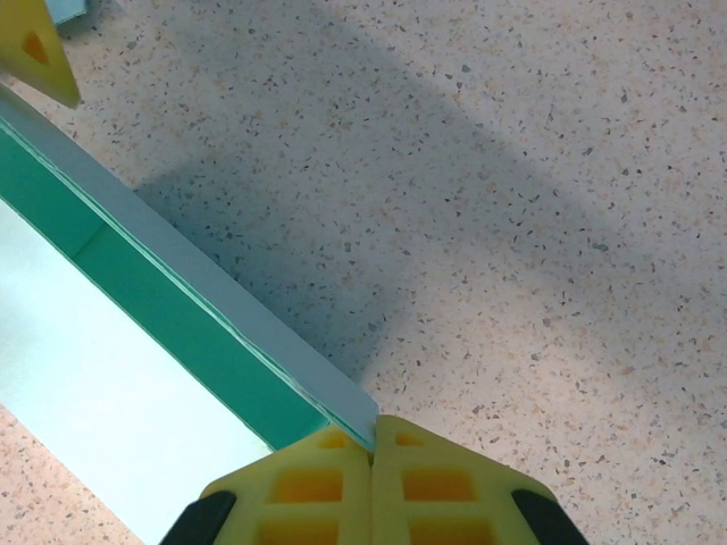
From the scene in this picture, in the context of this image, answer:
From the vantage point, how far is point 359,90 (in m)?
0.221

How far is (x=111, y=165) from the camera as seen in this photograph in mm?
224

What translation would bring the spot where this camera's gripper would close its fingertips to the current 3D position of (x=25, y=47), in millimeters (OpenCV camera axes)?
(-81, -89, 11)

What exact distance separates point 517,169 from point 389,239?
7.1 cm

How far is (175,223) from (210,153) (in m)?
0.039

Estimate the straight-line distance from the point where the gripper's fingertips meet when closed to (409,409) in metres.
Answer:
0.122

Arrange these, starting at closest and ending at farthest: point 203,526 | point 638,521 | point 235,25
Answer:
point 203,526 < point 638,521 < point 235,25

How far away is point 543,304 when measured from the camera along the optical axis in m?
0.210

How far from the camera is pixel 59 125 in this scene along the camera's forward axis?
227mm

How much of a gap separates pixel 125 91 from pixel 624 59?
250 mm

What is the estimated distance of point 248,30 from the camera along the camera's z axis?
22.5 centimetres

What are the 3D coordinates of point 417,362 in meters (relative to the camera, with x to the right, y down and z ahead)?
(0.025, 0.041, 0.211)

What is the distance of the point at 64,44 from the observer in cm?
22.9

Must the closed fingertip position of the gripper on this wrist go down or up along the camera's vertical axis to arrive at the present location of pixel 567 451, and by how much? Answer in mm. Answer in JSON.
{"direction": "down", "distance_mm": 47}

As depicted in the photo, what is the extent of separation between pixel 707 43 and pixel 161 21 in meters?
0.272

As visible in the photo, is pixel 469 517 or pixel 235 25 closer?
pixel 469 517

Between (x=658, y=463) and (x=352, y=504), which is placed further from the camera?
(x=658, y=463)

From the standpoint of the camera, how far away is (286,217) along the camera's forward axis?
0.716 ft

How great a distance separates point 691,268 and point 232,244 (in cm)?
22.0

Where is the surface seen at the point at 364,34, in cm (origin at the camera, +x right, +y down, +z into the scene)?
(-0.1, -12.2, 22.2)

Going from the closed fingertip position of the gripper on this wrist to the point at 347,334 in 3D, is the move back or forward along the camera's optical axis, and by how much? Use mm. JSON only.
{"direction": "forward", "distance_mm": 120}

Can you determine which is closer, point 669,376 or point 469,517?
point 469,517

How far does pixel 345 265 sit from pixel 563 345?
0.361 ft

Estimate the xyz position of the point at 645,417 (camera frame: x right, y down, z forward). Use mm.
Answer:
(131, 65, 205)

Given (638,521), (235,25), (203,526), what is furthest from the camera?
(235,25)

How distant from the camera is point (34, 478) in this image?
215 millimetres

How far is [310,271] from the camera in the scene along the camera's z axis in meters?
0.216
